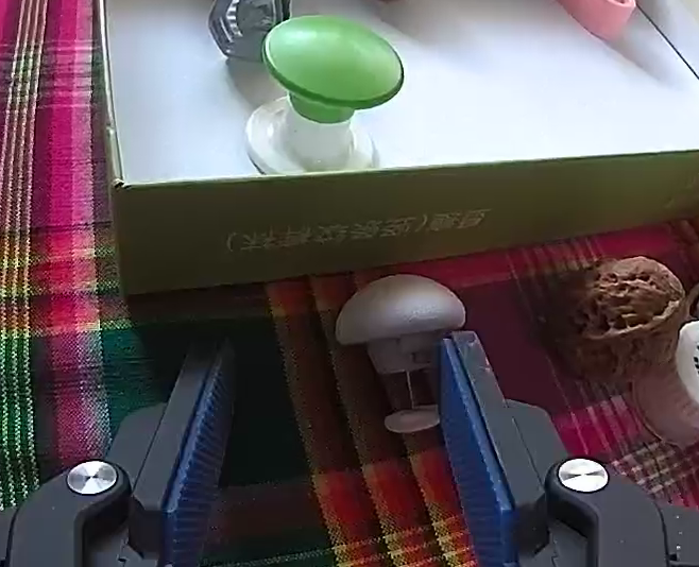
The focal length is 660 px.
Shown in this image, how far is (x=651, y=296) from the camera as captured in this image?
13.2 centimetres

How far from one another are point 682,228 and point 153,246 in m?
0.160

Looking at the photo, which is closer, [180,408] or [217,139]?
[180,408]

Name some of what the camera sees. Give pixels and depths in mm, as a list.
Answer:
- grey mushroom knob [401,314]: 125 mm

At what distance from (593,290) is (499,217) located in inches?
1.11

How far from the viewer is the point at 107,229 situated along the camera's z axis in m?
0.141

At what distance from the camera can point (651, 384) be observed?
14.3cm

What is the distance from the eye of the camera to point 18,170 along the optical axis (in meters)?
0.144

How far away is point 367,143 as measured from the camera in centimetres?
16.9

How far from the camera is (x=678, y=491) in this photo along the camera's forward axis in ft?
0.460

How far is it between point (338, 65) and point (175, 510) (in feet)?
0.332

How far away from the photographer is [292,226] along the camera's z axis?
0.416 feet

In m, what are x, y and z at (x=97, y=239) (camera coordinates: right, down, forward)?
(-0.057, -0.009, 0.139)

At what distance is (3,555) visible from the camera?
7.0 centimetres

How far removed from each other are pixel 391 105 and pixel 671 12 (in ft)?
0.532

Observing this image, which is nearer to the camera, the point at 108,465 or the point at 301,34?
the point at 108,465

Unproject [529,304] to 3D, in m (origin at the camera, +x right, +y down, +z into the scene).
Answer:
(0.045, 0.006, 0.160)

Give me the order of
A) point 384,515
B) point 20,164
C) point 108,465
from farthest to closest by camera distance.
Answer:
1. point 20,164
2. point 384,515
3. point 108,465
